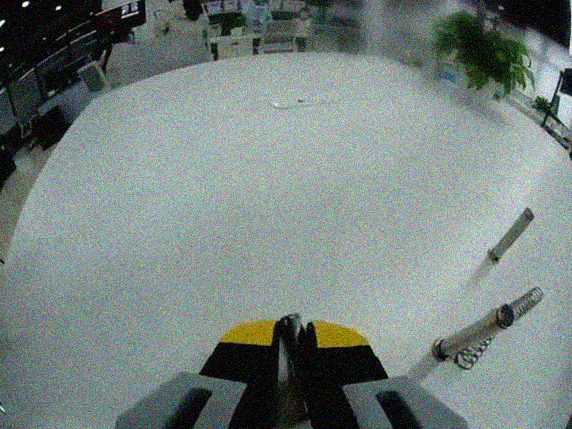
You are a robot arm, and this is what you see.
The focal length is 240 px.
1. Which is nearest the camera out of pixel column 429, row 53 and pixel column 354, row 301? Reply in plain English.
When pixel column 429, row 53 and pixel column 354, row 301 are compared by distance to the camera, the closer is pixel column 354, row 301.
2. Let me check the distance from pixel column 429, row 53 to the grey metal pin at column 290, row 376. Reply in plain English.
Measured in 3D, the distance from pixel column 429, row 53 to the grey metal pin at column 290, row 376 is 101.1 cm.
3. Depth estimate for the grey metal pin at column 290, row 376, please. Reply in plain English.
The range from the camera to the grey metal pin at column 290, row 376 is 10.6 cm.
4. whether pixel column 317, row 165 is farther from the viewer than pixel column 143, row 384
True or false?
true
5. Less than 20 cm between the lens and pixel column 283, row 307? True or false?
true
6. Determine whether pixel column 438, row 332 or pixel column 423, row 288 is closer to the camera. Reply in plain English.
Depth-wise, of pixel column 438, row 332 and pixel column 423, row 288, the nearer is pixel column 438, row 332.
